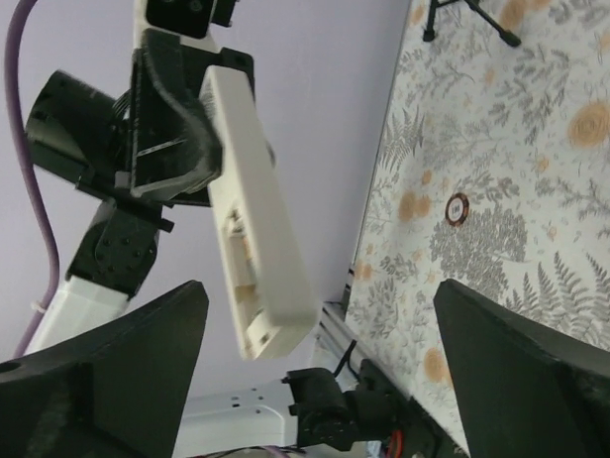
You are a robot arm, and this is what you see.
**Question:** How far from the camera would you say the surface at (198,391) is? In centimeters, please.
**Answer:** about 81.0 centimetres

**Question:** The surface at (415,276) to the surface at (332,225), how far? In centimeters, please.
**Answer:** about 28.7 centimetres

**Question:** Between the surface at (256,284) and the surface at (27,220), how far is it? In centimeters, please.
**Answer:** about 65.3 centimetres

**Question:** how far away is the surface at (429,298) from the camera in this shot
In centimeters, please.
**Answer:** about 52.6 centimetres

**Question:** How much distance separates the camera from the surface at (27,220)? In centimeters, please.
**Answer:** about 66.9 centimetres

**Question:** How far is the surface at (332,225) from me, looking through this camera? In centimeters, please.
**Answer:** about 82.4 centimetres

**Question:** Which one's nearer, the surface at (539,293) or the surface at (256,284)?
**Answer:** the surface at (256,284)

**Question:** I'd like to know the distance between the surface at (429,298) and the surface at (539,293). In centimeters, please.
**Answer:** about 16.6 centimetres

